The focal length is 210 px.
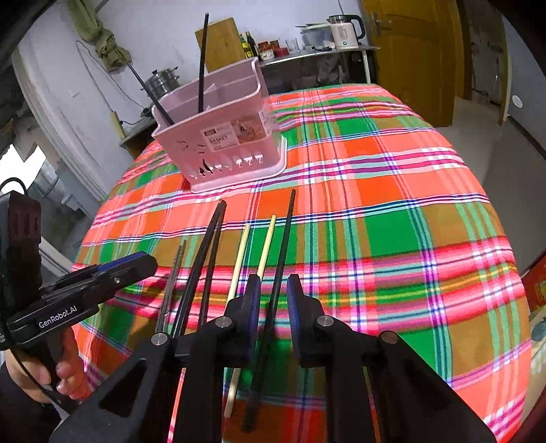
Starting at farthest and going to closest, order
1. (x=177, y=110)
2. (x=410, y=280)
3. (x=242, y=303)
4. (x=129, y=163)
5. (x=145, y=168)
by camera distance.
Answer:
(x=129, y=163) > (x=145, y=168) > (x=177, y=110) > (x=410, y=280) > (x=242, y=303)

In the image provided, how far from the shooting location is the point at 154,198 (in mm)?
324

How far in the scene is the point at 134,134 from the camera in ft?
3.716

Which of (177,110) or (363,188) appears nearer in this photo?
(363,188)

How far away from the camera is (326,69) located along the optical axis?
46.35 inches

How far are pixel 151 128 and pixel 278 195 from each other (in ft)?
5.136

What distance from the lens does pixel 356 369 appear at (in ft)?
0.172

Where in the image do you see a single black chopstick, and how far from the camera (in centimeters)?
(286, 238), 19.6 centimeters

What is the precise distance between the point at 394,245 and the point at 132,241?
343 millimetres

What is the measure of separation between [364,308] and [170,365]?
13.2 cm

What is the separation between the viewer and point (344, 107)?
0.303 metres

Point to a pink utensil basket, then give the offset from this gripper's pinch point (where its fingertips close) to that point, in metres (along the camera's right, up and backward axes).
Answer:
[222,143], offset (-0.059, 0.137, -0.100)

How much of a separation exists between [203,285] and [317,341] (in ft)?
0.487

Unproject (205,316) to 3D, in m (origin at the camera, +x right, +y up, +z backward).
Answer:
(-0.059, -0.080, -0.172)

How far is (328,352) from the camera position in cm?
6.6

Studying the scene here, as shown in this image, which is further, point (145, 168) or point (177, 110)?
point (145, 168)

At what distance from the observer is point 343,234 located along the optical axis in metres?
0.179

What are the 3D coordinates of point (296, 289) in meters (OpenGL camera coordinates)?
(0.013, -0.031, -0.105)

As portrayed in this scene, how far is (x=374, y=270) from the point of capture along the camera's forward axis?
0.149 m

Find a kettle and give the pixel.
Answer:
(345,30)
